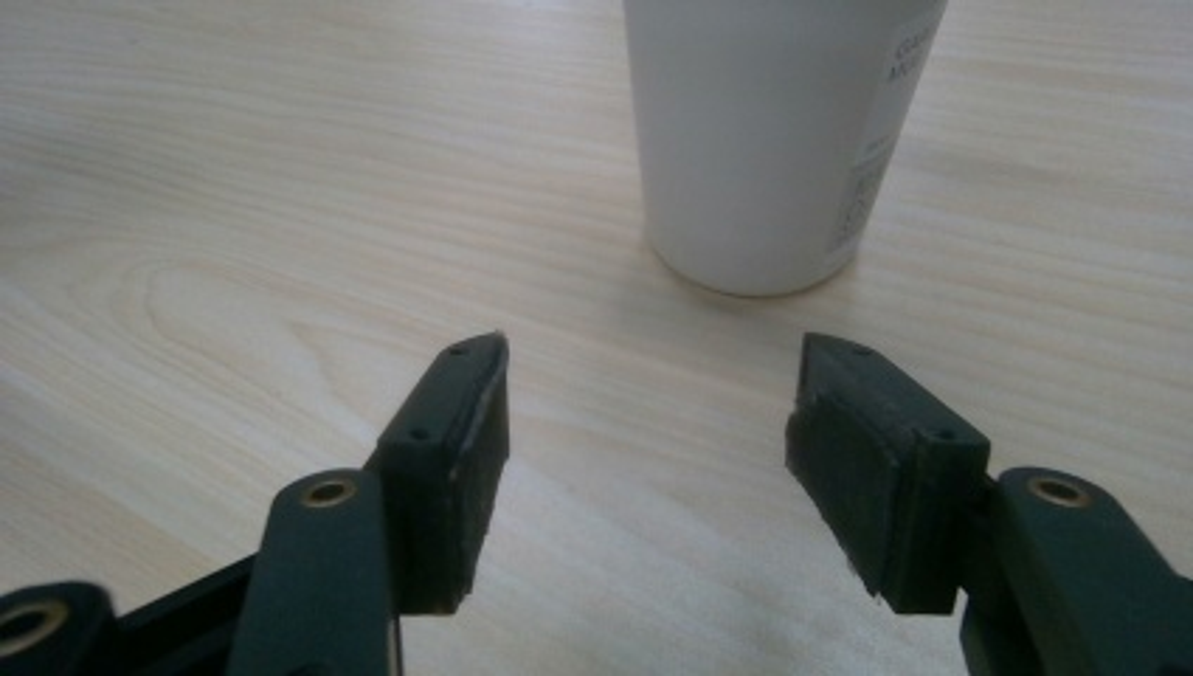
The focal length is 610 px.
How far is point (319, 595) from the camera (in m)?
0.053
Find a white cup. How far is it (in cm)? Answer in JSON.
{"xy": [777, 80], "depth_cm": 12.9}
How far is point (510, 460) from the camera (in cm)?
16.7
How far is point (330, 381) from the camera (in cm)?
19.0
